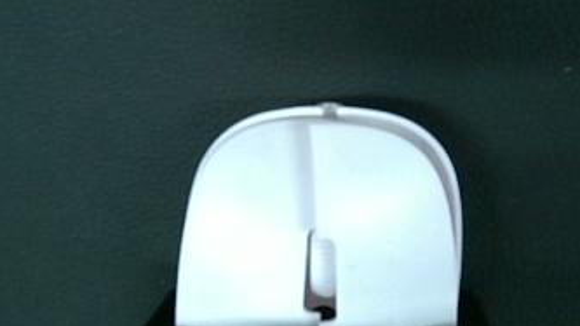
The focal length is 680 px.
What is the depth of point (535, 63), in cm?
14.6
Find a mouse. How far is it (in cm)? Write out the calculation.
Location: (319, 302)
Edge pixels: (175, 302), (457, 302)
Apparent span = 457 - 175 = 282 px
Actual span ~ 5.5 cm
Depth = focal length * actual span / apparent span = 680 * 5.5 / 282 = 13.3 cm
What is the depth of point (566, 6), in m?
0.144
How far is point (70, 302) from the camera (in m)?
0.163
